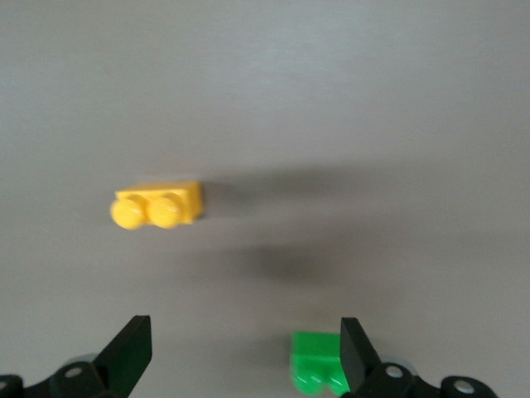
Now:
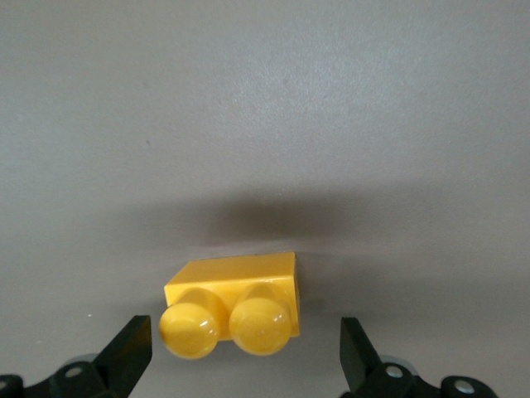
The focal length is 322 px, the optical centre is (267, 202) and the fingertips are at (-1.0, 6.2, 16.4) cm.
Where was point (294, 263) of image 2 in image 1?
[193, 185]
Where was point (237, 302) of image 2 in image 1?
[154, 200]
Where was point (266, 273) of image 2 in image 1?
[173, 188]
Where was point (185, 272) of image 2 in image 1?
[131, 187]
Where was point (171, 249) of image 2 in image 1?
[126, 177]
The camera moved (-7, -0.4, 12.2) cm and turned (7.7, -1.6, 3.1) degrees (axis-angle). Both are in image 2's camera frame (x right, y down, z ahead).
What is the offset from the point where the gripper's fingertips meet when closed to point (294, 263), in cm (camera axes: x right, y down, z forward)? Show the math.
Same point in image 1: (193, 185)
Lens distortion: small
With the camera's turn undone = (193, 185) rotated by (-7.7, 1.6, -3.1) degrees = (203, 232)
Shift in x = 203 - 294 = -91 px
Pixels from centre = 203 - 267 = -64 px
Depth = (focal length * move right - pixels from centre * move ahead) / shift = (322 * (-7) - (-64) * 12.2) / (-91) = (-2254 - (-780.8)) / (-91) = -1473.2 / (-91) = 16.2 cm
Right of the camera = (x - centre x) * depth / focal length = (294 - 267) * 16.2 / 322 = 1.4 cm
Down from the camera = (y - centre y) * depth / focal length = (263 - 202) * 16.2 / 322 = 3.1 cm
From the fingertips = (right, down, depth) - fingertips = (1.4, 3.1, 16.2) - (-1.0, 6.2, 16.4) = (2.4, -3.1, -0.2) cm
Between the fingers? no
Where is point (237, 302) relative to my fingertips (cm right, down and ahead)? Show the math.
Same point in image 1: (154, 200)
Lens distortion: small
With the camera's turn undone = (154, 200) rotated by (-7.7, 1.6, -3.1) degrees = (164, 249)
Shift in x = 164 - 237 = -73 px
Pixels from centre = 164 - 267 = -103 px
Depth = (focal length * move right - pixels from centre * move ahead) / shift = (322 * (-7) - (-103) * 12.2) / (-73) = (-2254 - (-1256.6)) / (-73) = -997.4 / (-73) = 13.7 cm
Right of the camera = (x - centre x) * depth / focal length = (237 - 267) * 13.7 / 322 = -1.3 cm
Down from the camera = (y - centre y) * depth / focal length = (302 - 202) * 13.7 / 322 = 4.3 cm
From the fingertips = (right, down, depth) - fingertips = (-1.3, 4.3, 13.7) - (-1.0, 6.2, 16.4) = (-0.3, -1.9, -2.7) cm
Between the fingers? no
